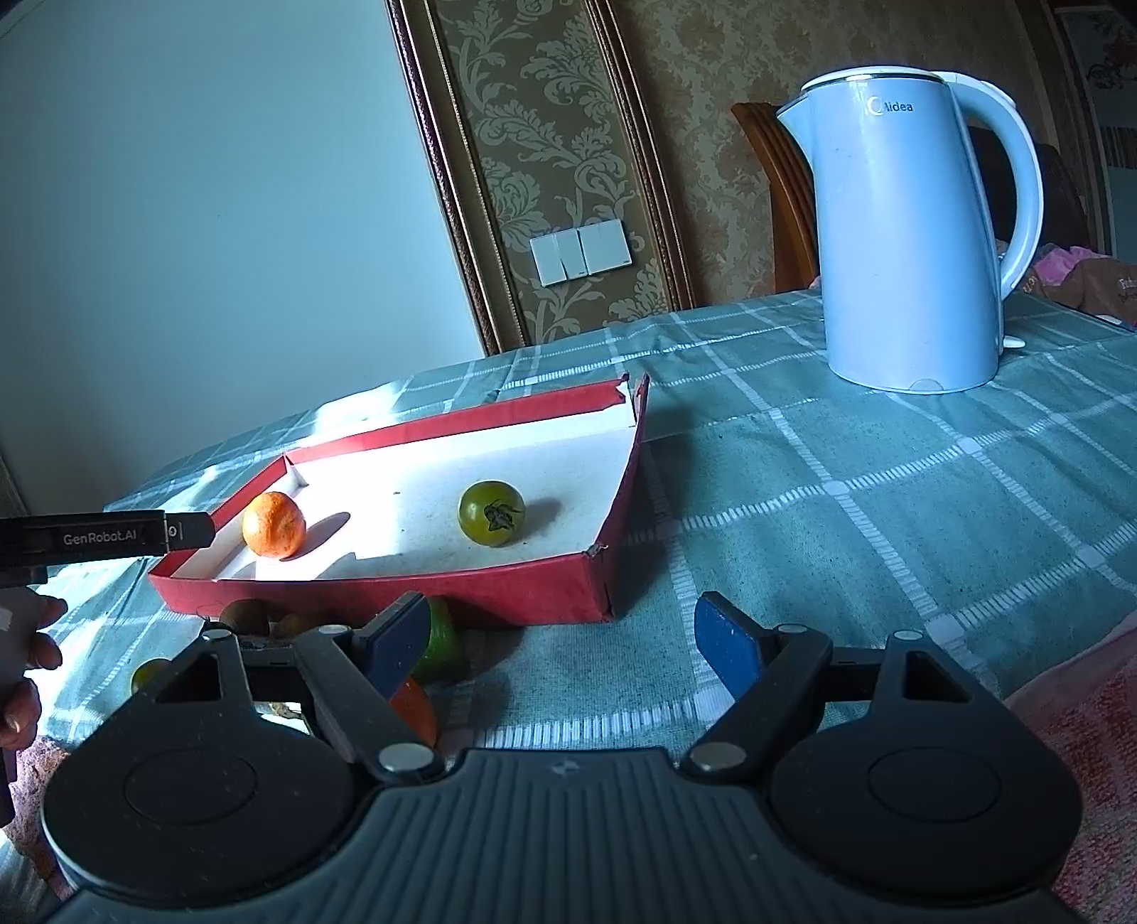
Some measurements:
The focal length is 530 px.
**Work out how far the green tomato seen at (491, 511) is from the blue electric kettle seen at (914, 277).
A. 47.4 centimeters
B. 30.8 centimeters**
B

